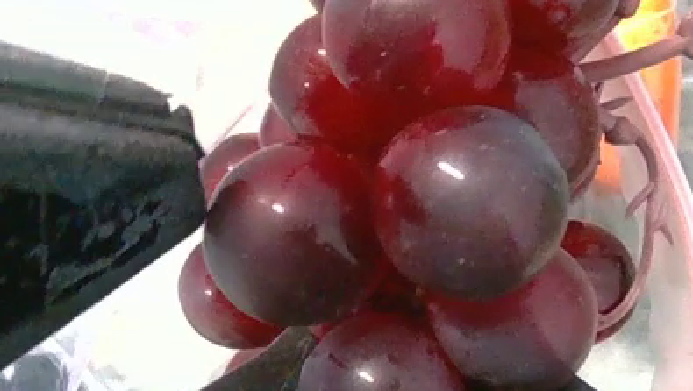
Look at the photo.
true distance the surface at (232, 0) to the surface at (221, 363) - 7 inches.
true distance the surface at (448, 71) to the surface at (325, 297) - 1 inch.
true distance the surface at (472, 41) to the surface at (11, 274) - 2 inches.
